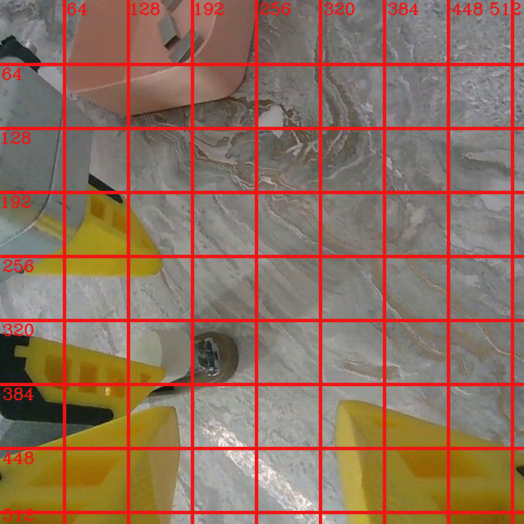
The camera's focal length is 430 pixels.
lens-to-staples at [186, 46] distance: 0.291 m
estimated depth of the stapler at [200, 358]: 0.208 m
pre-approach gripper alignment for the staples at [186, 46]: left: 0.046 m; up: 0.082 m
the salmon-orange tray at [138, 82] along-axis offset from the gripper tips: 0.206 m
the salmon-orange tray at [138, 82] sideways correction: left: 0.069 m
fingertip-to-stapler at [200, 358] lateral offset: left: 0.026 m
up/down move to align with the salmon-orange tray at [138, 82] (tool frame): up: 0.061 m
